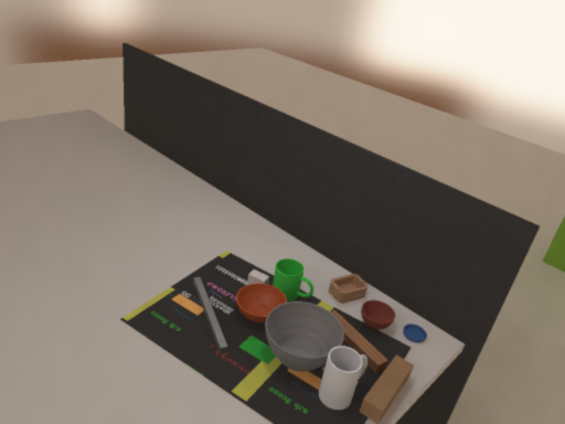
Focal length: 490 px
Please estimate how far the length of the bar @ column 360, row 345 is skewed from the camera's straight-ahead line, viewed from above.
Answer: 40°
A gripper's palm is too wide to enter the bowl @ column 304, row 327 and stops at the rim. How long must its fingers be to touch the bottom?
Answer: 0.08 m
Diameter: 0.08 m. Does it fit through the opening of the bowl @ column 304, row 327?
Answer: yes
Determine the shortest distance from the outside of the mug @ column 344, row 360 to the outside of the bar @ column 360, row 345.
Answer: 0.06 m
